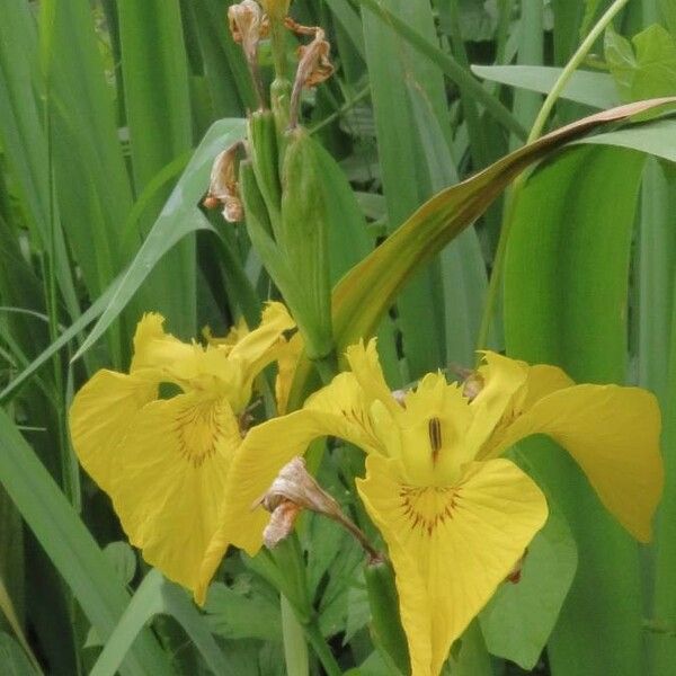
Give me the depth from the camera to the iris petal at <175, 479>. 359mm
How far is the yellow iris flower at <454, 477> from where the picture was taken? 328mm
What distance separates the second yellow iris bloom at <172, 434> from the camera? 363mm
